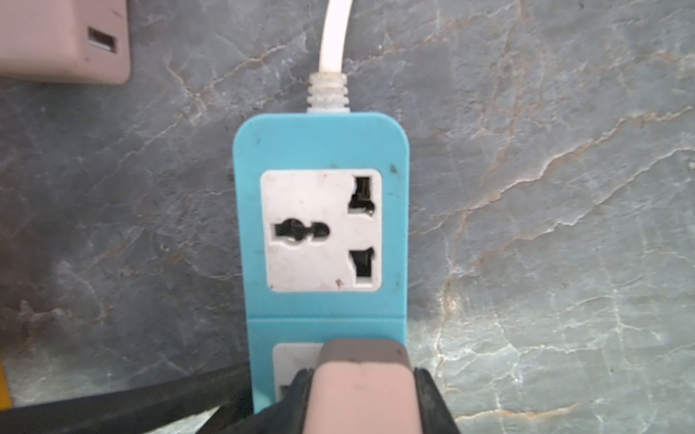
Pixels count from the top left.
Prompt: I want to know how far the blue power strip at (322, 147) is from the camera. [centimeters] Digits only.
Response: 8.7

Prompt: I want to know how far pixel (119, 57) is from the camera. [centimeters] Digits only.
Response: 10.8

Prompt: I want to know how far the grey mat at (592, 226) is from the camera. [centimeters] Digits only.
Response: 11.9

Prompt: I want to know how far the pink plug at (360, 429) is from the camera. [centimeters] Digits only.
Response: 6.8

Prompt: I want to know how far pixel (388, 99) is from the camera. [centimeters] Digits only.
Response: 11.3

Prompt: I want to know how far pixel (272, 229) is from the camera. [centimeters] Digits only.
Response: 9.4

